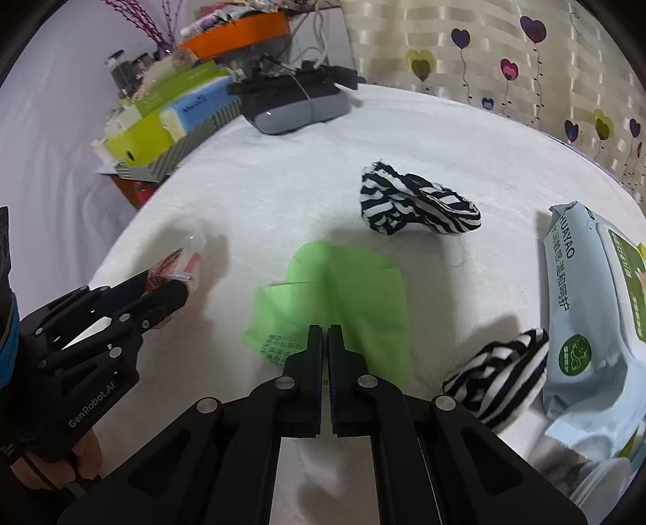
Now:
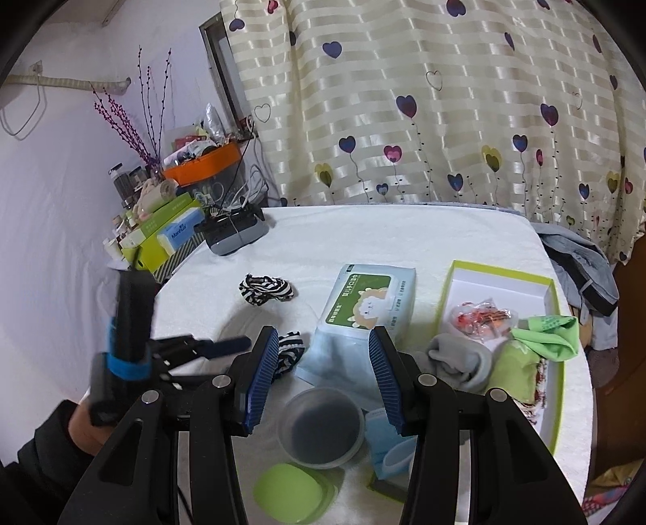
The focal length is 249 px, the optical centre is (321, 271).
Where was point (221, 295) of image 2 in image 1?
[285, 202]
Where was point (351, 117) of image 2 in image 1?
[469, 10]
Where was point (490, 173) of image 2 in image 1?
[596, 139]
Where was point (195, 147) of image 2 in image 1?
[230, 11]
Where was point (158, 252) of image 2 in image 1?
[158, 136]
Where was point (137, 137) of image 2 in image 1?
[146, 16]
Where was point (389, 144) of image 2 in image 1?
[507, 58]
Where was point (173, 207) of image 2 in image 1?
[189, 77]
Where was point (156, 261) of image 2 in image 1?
[153, 149]
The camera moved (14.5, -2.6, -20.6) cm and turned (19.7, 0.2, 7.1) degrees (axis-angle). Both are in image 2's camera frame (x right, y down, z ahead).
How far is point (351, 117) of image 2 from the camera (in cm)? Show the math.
Same point in image 1: (469, 10)
Lens distortion: too large to triangulate
Depth: about 55.6 cm
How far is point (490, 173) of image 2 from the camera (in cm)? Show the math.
Same point in image 1: (596, 139)
Lens distortion: too large to triangulate
Depth: about 53.5 cm
